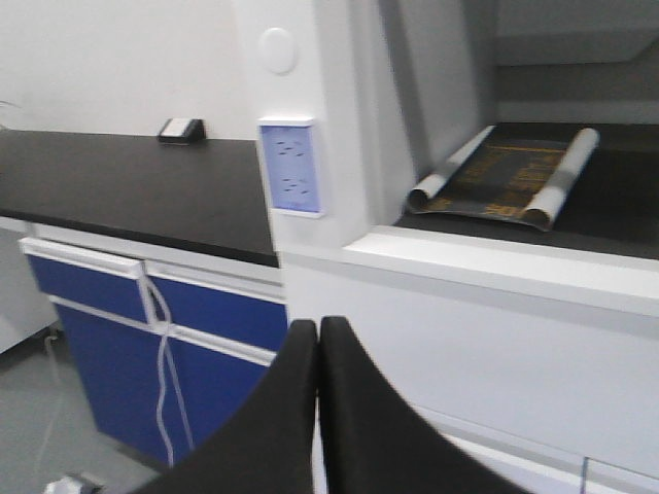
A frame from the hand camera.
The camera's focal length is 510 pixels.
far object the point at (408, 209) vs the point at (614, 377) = The point at (408, 209).
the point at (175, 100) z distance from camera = 167.8 centimeters.
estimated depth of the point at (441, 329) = 58.7 centimeters.
